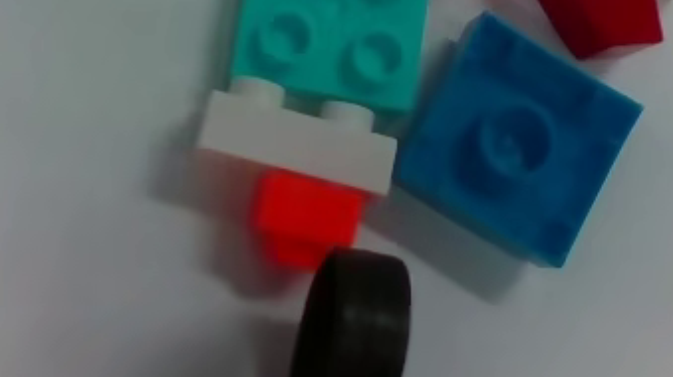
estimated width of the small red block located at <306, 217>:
1.7 cm
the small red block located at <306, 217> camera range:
19.3 cm
